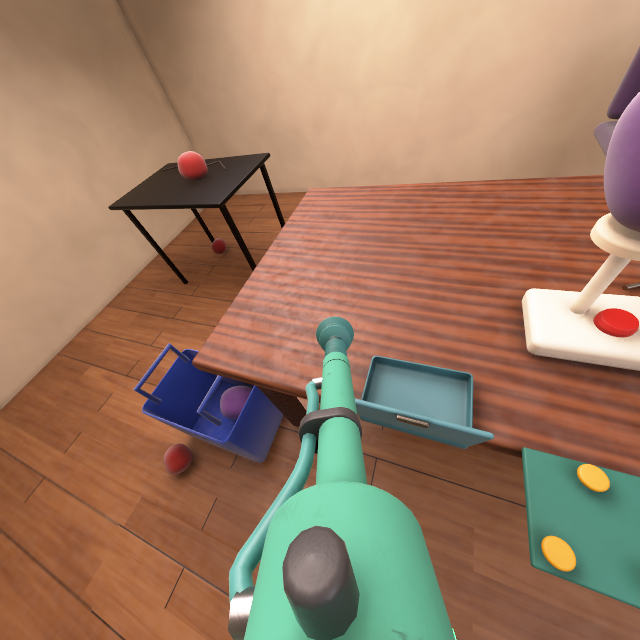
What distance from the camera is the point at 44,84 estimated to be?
1756 mm

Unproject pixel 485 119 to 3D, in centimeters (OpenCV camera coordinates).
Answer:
(117.8, -142.8, 188.5)

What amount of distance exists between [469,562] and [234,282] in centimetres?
202.0

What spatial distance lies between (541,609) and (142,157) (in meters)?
3.614

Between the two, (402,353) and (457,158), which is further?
(457,158)

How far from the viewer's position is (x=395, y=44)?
5.714ft

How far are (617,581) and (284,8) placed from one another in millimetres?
2892

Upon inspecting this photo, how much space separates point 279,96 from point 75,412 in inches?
108.12

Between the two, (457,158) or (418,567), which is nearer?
(418,567)

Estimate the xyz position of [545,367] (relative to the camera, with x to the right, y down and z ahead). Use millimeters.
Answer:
(451, 95, 530)

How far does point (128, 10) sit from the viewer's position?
207.2 cm

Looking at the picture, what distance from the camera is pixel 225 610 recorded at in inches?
36.97

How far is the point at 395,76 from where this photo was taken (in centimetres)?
186.3

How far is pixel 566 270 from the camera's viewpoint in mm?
660

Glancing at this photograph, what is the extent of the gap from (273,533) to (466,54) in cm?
254.2

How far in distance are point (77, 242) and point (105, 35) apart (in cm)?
158.9

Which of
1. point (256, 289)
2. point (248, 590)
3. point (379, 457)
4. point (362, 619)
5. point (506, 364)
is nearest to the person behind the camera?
point (362, 619)

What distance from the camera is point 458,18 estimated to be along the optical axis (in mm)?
1573

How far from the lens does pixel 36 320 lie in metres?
1.879

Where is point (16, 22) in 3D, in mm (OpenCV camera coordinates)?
(-1847, -1810, 1611)

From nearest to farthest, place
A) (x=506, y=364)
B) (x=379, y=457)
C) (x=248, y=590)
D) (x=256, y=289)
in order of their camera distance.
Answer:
(x=248, y=590) < (x=506, y=364) < (x=256, y=289) < (x=379, y=457)

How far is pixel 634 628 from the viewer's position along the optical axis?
741 millimetres

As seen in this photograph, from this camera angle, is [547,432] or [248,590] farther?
[547,432]
